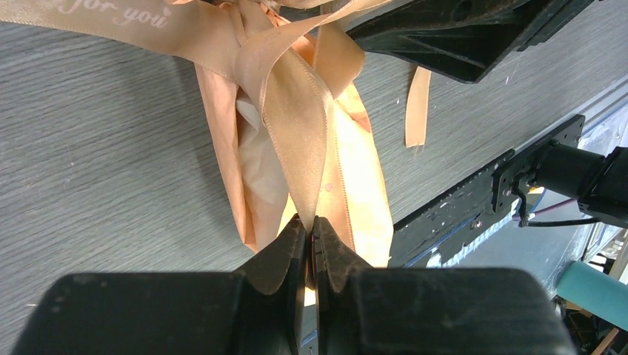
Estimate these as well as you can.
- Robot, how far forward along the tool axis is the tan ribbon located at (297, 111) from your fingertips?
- It's 1.7 centimeters.
